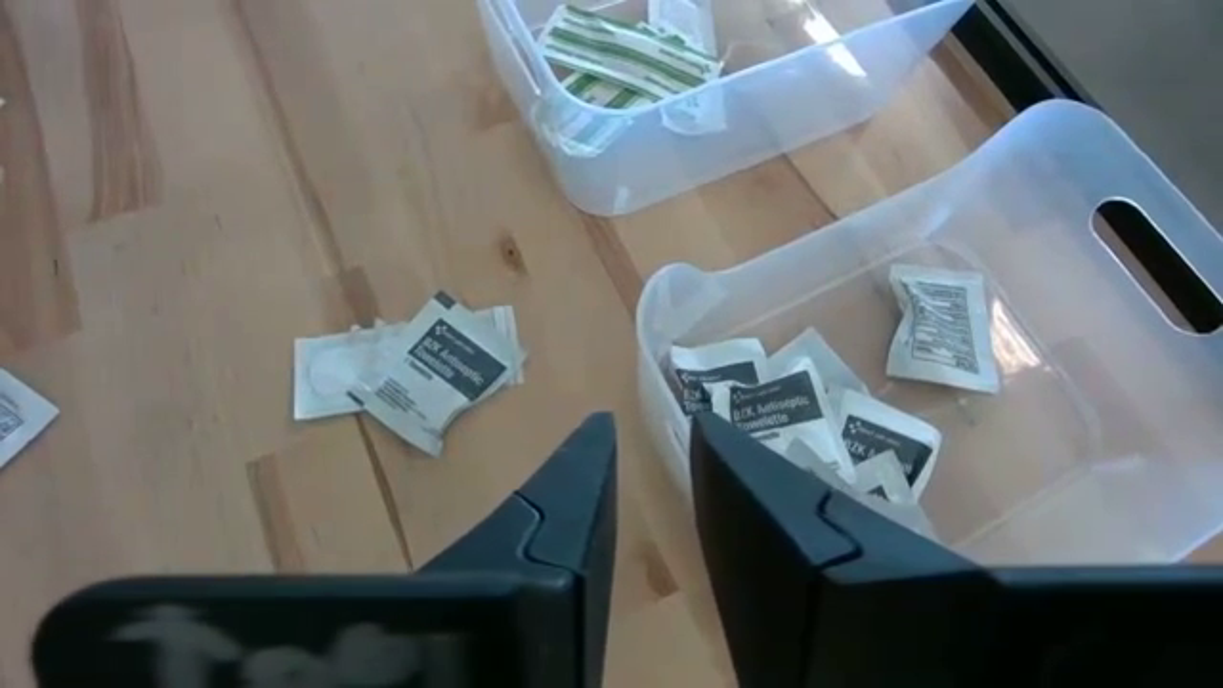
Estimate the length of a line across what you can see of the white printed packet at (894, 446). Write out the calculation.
Real span ≈ 4.0 cm
Opposite edges: (841, 424), (935, 463)
Apparent span = √((935 − 841)² + (463 − 424)²) = 102 px
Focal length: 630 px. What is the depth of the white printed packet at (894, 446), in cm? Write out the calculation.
Distance = focal length × real span ÷ apparent span = 630 × 4.0 ÷ 102 = 24.7 cm
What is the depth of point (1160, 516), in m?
0.25
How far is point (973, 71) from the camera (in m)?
0.34
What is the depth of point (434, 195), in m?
0.28
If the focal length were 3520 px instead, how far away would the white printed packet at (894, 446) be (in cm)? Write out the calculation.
Distance = focal length × real span ÷ apparent span = 3520 × 4.0 ÷ 102 = 138.0 cm
